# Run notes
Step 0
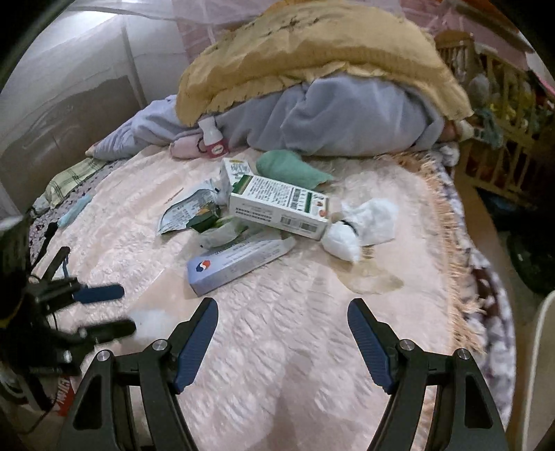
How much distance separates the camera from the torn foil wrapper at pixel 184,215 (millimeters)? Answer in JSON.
{"estimate_mm": 314}

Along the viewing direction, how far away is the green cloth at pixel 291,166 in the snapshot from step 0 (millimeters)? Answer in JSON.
{"estimate_mm": 289}

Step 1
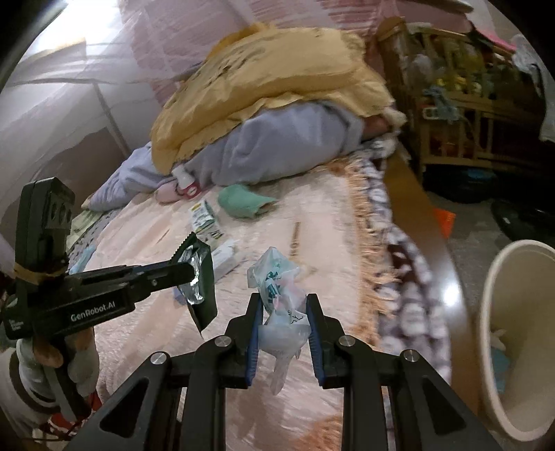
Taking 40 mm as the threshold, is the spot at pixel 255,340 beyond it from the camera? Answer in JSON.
{"estimate": true}

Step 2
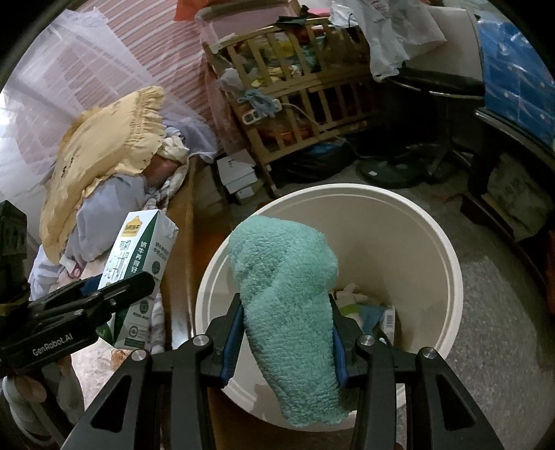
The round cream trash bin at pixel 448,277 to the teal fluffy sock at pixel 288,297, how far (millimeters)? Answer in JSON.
{"estimate_mm": 153}

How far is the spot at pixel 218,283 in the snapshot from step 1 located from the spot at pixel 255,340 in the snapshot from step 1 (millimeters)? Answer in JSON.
{"estimate_mm": 227}

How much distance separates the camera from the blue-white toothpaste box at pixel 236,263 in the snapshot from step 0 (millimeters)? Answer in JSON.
{"estimate_mm": 215}

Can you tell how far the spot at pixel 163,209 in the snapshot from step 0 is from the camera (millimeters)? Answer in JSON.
{"estimate_mm": 377}

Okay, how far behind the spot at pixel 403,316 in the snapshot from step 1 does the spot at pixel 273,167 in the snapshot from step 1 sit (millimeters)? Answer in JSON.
{"estimate_mm": 214}

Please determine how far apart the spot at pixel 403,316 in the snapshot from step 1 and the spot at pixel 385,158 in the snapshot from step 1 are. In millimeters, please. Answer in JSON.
{"estimate_mm": 322}

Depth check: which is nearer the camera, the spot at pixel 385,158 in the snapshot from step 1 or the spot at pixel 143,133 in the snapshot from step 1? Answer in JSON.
{"estimate": "spot at pixel 385,158 in the snapshot from step 1"}

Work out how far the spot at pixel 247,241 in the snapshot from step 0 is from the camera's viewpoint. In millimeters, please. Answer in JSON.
{"estimate_mm": 235}

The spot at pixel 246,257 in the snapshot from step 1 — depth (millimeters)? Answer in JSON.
{"estimate_mm": 312}

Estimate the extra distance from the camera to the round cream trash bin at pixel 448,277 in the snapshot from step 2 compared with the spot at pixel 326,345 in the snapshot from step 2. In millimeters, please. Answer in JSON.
{"estimate_mm": 58}

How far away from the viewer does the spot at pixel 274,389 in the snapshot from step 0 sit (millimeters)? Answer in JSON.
{"estimate_mm": 129}

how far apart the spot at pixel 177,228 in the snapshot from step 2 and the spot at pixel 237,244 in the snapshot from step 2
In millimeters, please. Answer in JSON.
{"estimate_mm": 89}

